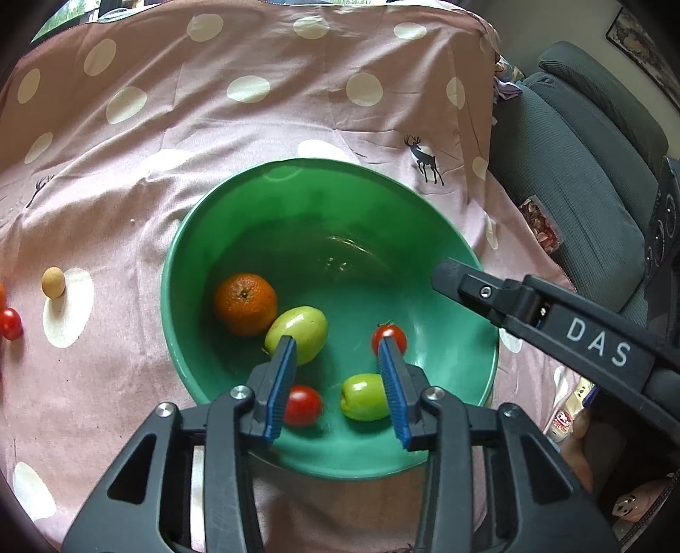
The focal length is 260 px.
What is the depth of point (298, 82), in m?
0.342
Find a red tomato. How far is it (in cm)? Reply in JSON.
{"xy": [305, 406], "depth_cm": 13.6}
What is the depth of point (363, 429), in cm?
15.7
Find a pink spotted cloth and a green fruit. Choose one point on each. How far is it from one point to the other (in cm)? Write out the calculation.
Pink spotted cloth: at (196, 92), depth ≈ 26.5 cm
Green fruit: at (305, 323), depth ≈ 16.1 cm
Gap across the image ≈ 35.4 cm
Depth gap = 26.5 − 16.1 = 10.4 cm
Total distance = √(gap across the image² + depth gap²) = √(35.4² + 10.4²) = 36.9 cm
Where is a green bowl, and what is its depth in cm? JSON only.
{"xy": [343, 240], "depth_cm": 23.7}
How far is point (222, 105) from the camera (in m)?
0.287
